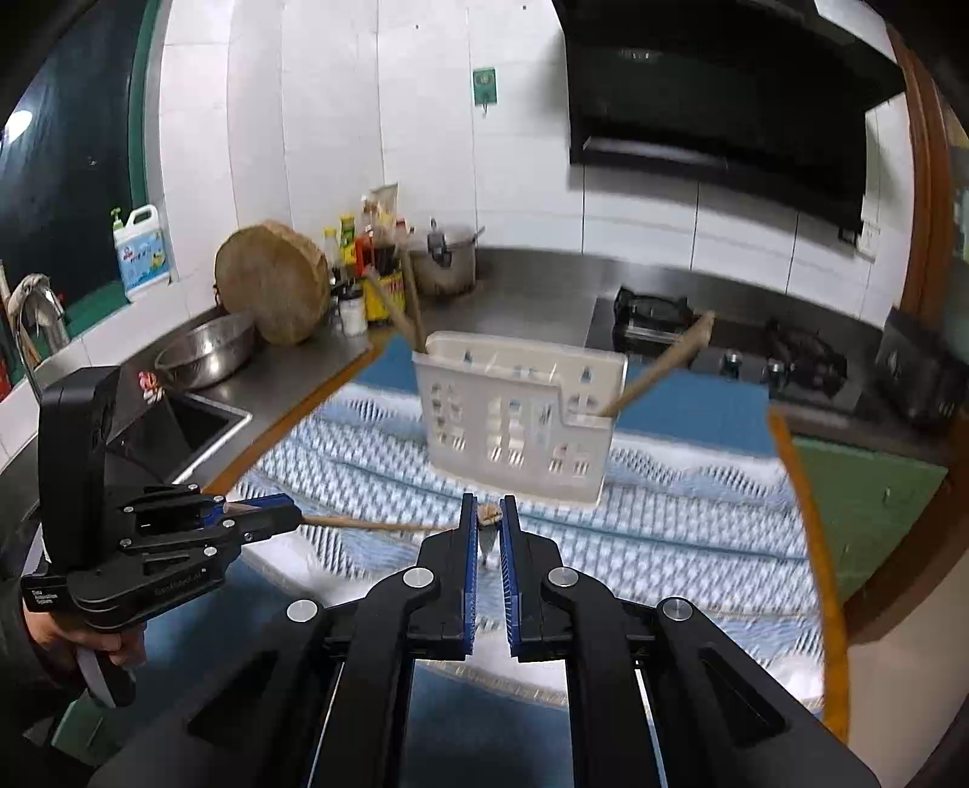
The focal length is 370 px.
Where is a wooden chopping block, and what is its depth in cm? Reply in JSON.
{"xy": [271, 272], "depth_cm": 70.3}
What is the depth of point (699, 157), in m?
0.681
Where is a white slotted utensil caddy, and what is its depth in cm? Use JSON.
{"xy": [509, 422], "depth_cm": 33.3}
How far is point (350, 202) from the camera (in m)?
0.940
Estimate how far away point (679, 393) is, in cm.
50.7
